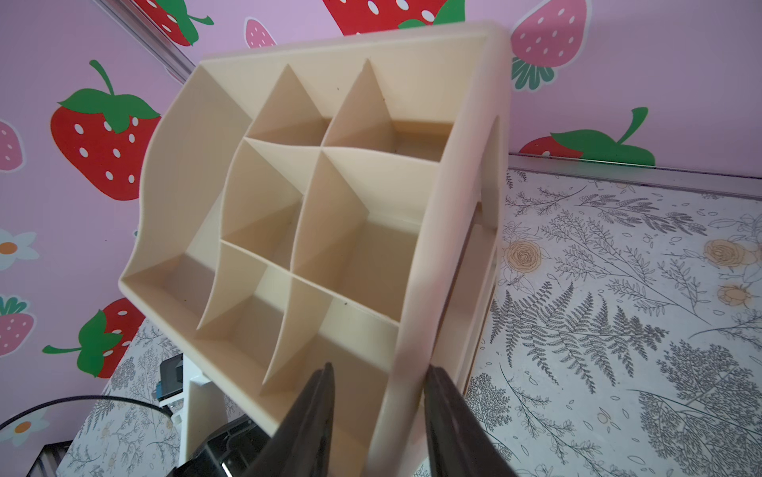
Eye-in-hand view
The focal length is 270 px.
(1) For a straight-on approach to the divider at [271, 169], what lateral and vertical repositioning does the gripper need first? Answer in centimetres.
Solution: Left: 6.4 cm, up: 4.8 cm.
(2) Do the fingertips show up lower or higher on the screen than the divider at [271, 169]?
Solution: Lower.
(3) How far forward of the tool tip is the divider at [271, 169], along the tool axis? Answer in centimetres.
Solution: 9.7 cm.
